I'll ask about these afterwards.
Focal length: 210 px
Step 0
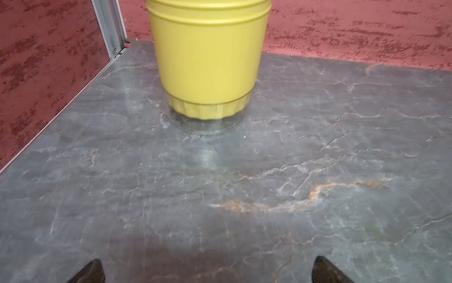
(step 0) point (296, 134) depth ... 10.1 inches
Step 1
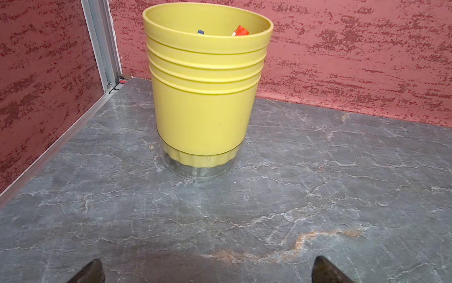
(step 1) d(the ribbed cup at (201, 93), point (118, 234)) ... 5.8 inches
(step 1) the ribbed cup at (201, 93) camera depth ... 6.9 inches
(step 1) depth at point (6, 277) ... 6.0 inches
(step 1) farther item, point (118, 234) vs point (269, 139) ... point (269, 139)
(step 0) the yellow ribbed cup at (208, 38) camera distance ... 6.6 inches
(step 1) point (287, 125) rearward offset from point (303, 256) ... 6.4 inches
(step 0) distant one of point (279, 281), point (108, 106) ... point (108, 106)
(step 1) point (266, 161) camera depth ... 11.6 inches
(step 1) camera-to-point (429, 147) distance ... 14.6 inches
